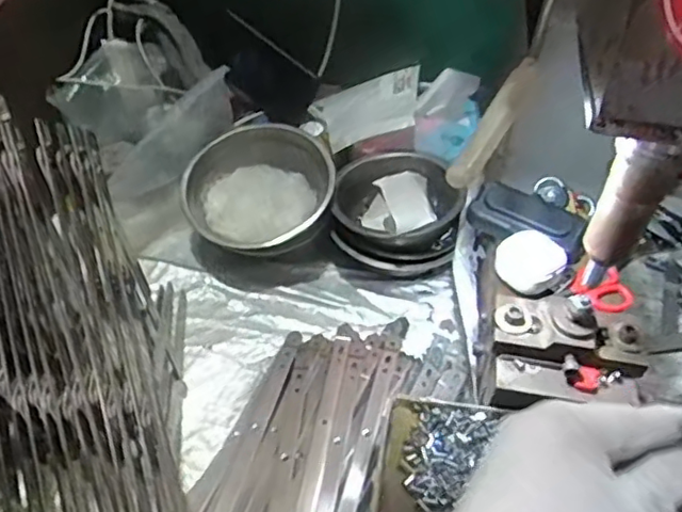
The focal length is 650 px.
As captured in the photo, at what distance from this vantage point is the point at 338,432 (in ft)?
1.885

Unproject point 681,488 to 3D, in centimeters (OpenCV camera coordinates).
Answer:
(14.7, 10.0, 28.2)

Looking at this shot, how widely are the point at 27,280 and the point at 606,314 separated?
0.464 m

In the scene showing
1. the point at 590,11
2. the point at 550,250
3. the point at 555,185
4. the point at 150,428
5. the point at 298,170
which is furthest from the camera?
the point at 298,170

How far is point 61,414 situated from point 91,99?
0.370 m

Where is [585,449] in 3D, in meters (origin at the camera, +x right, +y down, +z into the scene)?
(0.101, 0.080, 0.271)

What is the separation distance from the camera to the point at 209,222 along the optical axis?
0.702 m

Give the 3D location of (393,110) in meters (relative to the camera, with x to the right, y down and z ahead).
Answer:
(0.061, -0.168, 0.754)

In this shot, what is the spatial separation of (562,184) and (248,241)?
0.326 meters

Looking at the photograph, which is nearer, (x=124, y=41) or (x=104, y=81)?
(x=104, y=81)

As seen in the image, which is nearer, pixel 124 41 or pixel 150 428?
pixel 150 428

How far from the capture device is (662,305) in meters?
0.724

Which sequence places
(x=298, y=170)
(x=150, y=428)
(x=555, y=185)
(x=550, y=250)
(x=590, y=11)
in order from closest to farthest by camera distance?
(x=590, y=11), (x=150, y=428), (x=550, y=250), (x=555, y=185), (x=298, y=170)

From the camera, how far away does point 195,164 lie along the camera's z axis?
0.739 metres

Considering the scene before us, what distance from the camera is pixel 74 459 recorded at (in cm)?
48.8

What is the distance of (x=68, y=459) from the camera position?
1.606 ft

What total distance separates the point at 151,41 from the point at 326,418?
48.3 cm

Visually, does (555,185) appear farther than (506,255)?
Yes

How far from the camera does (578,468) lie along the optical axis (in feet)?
0.873

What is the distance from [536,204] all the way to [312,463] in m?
0.312

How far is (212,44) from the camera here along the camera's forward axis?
80.2 centimetres

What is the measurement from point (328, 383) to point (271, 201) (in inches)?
8.64

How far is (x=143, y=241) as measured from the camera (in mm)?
763
